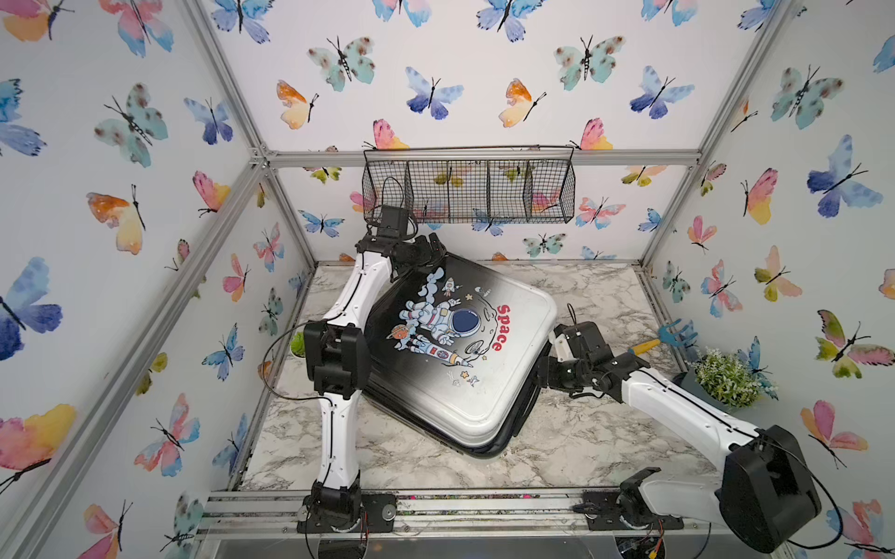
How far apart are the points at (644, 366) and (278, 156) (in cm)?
100.4
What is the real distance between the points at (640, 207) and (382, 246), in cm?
84.8
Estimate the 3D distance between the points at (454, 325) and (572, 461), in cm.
42.4
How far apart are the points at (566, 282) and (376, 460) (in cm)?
79.2
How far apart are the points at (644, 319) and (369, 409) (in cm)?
84.7
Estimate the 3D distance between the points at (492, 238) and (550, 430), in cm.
63.2
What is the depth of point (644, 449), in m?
0.84
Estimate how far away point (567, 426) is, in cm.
87.7
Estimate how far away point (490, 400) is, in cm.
68.6
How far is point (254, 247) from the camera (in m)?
0.97
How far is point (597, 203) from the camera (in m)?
1.10
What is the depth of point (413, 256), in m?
0.83
